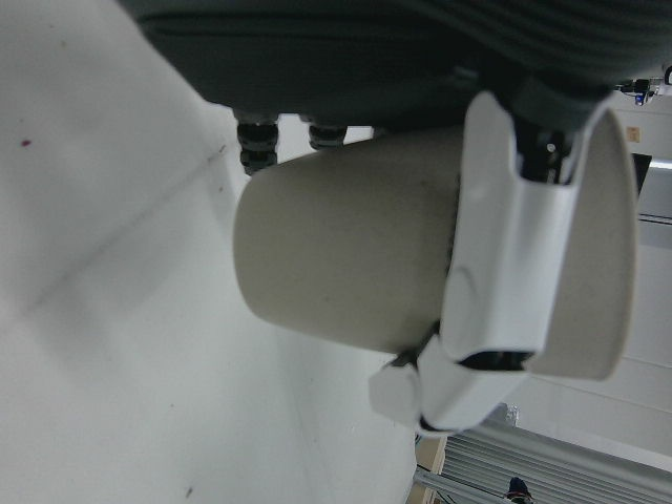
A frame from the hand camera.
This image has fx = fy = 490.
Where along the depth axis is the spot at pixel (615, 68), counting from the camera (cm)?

I'd estimate 6.4cm.

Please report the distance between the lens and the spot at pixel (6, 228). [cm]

19.7cm, roughly.

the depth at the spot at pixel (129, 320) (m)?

Depth: 0.267m.

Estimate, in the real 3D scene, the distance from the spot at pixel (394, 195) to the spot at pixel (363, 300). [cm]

Around 2.5cm.

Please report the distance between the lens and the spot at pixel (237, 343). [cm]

Estimated at 37.4cm.

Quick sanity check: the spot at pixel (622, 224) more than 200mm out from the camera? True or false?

False.

